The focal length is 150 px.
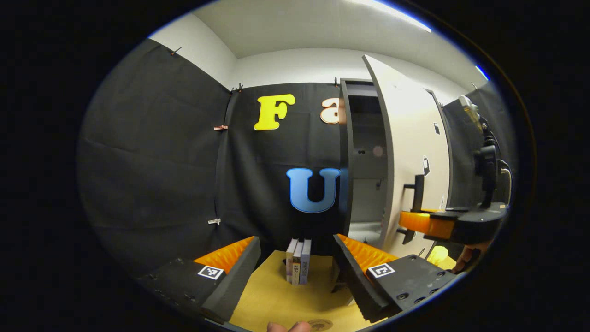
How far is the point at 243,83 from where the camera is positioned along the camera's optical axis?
105.1 cm

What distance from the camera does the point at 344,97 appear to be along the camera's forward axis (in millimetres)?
411

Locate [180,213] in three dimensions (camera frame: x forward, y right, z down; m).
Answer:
(0.596, -0.618, 0.287)

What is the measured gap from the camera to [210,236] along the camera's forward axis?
0.768 meters

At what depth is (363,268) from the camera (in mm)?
69

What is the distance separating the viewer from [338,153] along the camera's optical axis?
2.797 feet

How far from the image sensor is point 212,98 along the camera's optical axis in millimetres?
827

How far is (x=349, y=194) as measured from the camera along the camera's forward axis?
15.14 inches

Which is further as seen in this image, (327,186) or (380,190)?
(327,186)

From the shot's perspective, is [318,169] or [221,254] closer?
[221,254]

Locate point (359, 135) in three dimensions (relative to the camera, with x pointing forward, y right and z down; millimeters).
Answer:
(659, 327, -178)

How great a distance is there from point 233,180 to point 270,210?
0.340m

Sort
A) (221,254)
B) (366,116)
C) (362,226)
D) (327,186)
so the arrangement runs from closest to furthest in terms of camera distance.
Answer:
(221,254) → (362,226) → (366,116) → (327,186)

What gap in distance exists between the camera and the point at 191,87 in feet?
2.072

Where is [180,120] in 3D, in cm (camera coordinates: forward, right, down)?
(61.2, -63.7, -30.2)

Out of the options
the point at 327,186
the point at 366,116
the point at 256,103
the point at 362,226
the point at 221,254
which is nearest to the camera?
the point at 221,254

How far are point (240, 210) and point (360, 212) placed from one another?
0.755 metres

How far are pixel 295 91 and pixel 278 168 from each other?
63.1cm

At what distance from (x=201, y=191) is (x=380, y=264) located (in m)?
0.944

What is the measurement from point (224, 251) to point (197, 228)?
855mm

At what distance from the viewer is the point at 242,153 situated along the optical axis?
0.938 m

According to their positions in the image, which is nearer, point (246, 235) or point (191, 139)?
point (191, 139)

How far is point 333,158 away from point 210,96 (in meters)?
0.971
